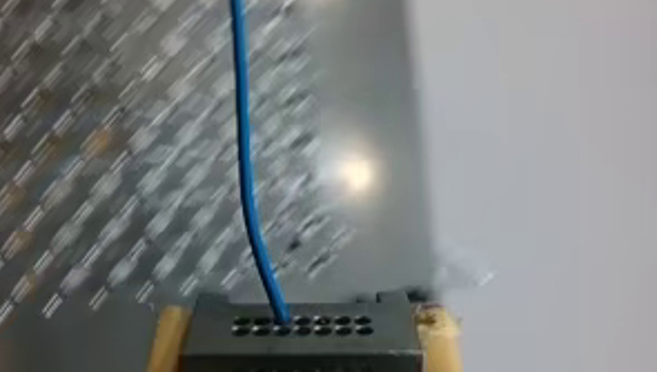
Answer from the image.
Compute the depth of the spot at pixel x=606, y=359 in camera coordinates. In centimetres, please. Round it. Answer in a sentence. The camera is separated from the spot at pixel x=606, y=359 by 40 cm.
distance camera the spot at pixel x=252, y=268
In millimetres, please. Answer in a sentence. From the lens, the spot at pixel x=252, y=268 is about 312 mm away.
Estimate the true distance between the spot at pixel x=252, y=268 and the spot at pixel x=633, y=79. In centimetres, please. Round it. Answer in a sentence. The distance of the spot at pixel x=252, y=268 from the spot at pixel x=633, y=79 is about 24 cm.
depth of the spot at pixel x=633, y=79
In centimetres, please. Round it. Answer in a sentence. From where the picture was taken, the spot at pixel x=633, y=79 is about 39 cm away.
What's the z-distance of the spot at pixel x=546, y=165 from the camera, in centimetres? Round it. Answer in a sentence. The range from the camera to the spot at pixel x=546, y=165 is 38 cm.
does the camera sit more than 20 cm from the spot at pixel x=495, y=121 Yes.
